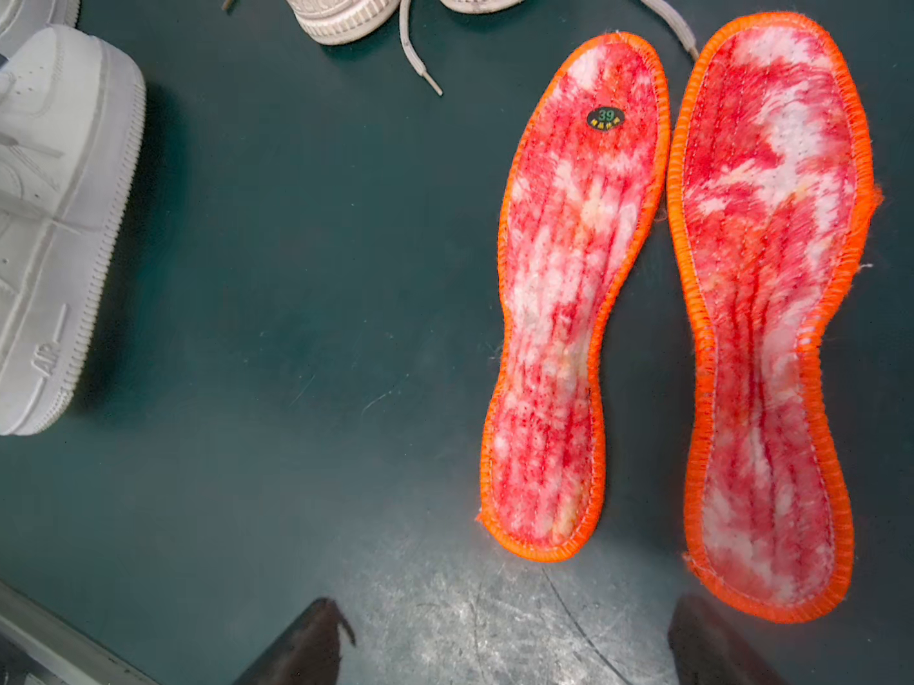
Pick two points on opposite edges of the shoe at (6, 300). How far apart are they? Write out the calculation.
Physical span ≈ 22.2 cm
Edge pixels: (6, 64), (6, 434)
Span in pixels = 434 - 64 = 370 px
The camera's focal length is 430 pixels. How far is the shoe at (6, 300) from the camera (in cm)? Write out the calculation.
Distance = focal length * physical span / span in pixels = 430 * 22.2 / 370 = 25.8 cm
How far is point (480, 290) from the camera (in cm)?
23.1
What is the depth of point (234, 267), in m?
0.29
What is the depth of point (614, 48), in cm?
22.1
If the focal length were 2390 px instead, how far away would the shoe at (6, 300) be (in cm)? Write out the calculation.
Distance = focal length * physical span / span in pixels = 2390 * 22.2 / 370 = 143.4 cm
